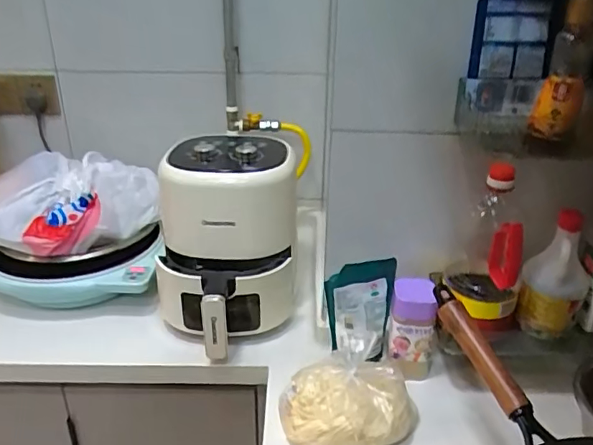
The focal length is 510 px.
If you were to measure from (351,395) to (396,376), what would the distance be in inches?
3.23

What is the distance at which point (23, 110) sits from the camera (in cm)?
103.7

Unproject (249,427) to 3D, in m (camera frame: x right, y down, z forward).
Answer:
(-0.089, 0.387, 0.971)

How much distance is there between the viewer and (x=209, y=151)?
2.814 ft

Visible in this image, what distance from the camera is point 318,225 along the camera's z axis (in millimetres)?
1229

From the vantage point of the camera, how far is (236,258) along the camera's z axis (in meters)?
0.871

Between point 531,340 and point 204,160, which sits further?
point 204,160

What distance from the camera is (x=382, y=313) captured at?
2.597ft

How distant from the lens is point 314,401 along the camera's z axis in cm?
70.6

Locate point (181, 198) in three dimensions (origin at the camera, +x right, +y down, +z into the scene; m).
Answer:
(-0.196, -0.041, 0.880)

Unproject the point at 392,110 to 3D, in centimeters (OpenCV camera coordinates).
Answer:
(15.6, -18.2, 83.7)

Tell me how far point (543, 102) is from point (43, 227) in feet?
2.568

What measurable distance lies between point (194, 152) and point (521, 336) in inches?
22.86

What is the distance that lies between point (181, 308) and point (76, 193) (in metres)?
0.276

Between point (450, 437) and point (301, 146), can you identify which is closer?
point (450, 437)

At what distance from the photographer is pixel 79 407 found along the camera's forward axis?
93.0 cm

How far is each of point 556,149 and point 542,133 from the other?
5.3cm

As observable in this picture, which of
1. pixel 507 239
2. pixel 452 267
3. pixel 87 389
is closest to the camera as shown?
pixel 507 239

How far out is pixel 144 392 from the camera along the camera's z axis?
0.904 m

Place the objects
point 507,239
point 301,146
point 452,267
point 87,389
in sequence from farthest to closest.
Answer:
point 301,146 → point 87,389 → point 452,267 → point 507,239

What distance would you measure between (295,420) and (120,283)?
0.400 metres

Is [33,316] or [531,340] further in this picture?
[33,316]

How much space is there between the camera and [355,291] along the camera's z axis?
780 mm
